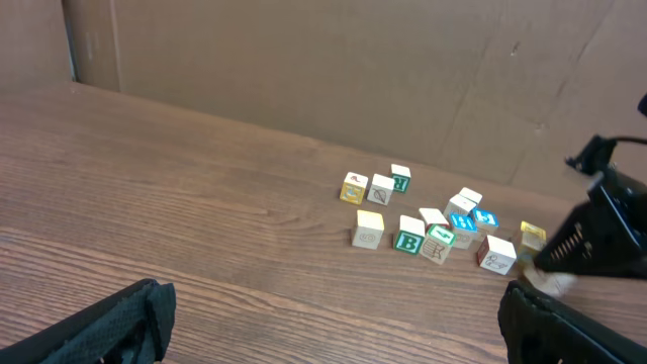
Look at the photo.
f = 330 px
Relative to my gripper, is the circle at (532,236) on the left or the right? right
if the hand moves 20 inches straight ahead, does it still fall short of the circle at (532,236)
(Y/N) N
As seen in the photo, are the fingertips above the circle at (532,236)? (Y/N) N
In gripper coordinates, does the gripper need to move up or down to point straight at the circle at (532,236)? down
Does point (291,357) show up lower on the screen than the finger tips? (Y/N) Y
